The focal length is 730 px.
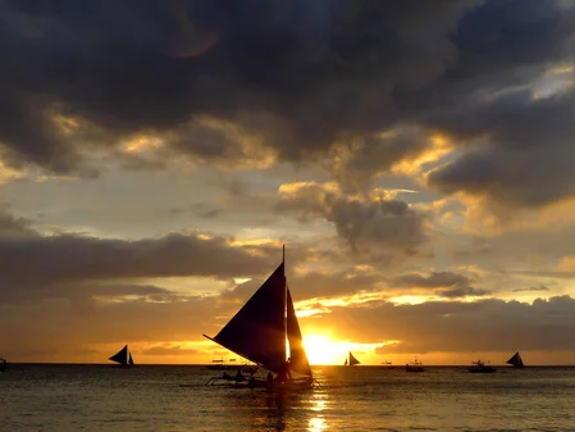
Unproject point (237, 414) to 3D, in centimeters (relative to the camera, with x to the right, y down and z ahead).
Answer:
(-521, 2070, 7572)

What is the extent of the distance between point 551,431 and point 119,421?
39.7m

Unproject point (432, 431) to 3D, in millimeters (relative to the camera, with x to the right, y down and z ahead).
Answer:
(12634, 18860, 64269)

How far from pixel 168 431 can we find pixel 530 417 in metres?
41.6

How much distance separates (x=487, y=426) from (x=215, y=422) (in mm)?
25485

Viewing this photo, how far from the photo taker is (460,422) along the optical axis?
73.2m

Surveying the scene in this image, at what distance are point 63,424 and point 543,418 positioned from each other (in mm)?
49322

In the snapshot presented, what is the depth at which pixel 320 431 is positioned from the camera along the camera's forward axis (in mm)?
61786

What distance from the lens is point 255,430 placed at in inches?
2425

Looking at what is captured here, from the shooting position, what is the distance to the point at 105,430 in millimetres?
61747

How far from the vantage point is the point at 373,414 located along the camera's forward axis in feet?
262

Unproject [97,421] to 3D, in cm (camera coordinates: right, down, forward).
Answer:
(-1830, 1982, 6975)

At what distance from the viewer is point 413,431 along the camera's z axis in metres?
63.9

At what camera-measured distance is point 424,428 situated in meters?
66.0

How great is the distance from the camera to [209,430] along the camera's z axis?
61.9m

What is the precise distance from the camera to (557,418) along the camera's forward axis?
78640mm
